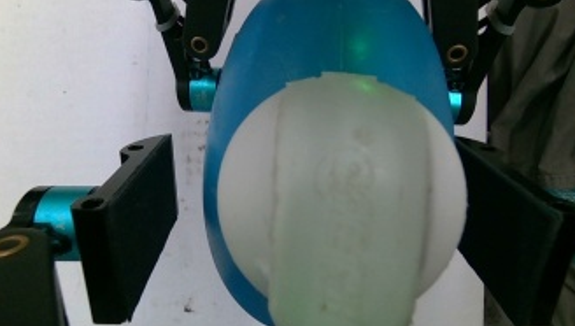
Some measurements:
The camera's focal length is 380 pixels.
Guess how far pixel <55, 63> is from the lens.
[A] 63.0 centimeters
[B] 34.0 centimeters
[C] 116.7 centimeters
[B] 34.0 centimeters
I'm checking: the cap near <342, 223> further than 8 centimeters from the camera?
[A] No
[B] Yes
[A] No
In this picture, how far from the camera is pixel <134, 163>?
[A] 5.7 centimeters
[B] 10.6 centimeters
[B] 10.6 centimeters
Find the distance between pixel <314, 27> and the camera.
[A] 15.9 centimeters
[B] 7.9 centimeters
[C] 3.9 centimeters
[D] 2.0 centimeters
[B] 7.9 centimeters
